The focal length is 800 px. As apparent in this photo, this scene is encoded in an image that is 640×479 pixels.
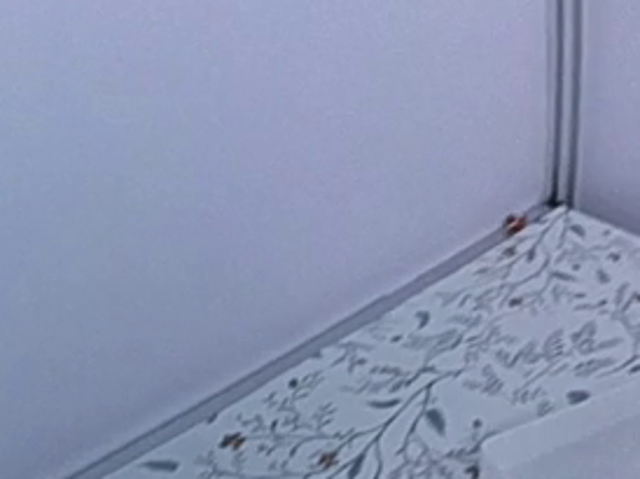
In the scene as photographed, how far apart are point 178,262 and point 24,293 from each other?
0.125 m

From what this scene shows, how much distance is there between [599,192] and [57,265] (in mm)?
644

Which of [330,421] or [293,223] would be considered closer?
[330,421]

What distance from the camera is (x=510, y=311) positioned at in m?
0.709

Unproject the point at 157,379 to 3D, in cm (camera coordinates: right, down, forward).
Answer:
(-12.6, 10.9, 60.4)

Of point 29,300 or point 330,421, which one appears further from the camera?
point 330,421

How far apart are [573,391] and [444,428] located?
11.5 centimetres

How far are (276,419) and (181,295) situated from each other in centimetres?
12.0

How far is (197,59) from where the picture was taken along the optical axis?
545 mm

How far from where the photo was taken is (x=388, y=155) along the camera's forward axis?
714 millimetres

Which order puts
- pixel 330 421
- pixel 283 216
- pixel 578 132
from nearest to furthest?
pixel 330 421, pixel 283 216, pixel 578 132

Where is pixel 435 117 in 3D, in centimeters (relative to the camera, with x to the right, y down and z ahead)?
(11.0, -11.5, 74.7)

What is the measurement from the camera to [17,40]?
0.449m

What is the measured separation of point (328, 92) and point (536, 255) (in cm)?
29.4

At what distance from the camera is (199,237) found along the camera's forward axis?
592 millimetres

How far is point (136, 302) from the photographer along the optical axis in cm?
56.8

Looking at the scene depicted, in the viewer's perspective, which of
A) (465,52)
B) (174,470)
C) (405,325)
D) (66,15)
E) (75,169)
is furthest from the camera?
(465,52)

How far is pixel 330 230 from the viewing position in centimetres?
69.0

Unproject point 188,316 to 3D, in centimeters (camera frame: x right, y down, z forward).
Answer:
(-10.2, 5.9, 60.6)

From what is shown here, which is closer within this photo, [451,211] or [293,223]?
[293,223]

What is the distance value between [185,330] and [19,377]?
5.53 inches

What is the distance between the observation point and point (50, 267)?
0.510 m

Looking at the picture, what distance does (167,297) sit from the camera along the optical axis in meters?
0.586
